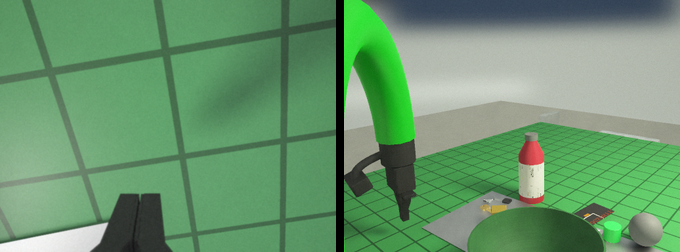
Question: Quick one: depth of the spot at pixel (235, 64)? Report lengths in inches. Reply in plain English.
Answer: 4.4 in or so.

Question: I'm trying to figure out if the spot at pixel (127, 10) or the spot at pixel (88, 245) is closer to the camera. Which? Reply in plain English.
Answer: The spot at pixel (127, 10) is closer to the camera.

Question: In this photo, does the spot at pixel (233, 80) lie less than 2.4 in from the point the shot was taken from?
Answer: No

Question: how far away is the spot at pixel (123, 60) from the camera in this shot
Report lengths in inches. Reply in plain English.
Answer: That's 4.3 in.

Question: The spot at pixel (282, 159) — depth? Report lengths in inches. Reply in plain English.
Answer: Its depth is about 5.1 in.

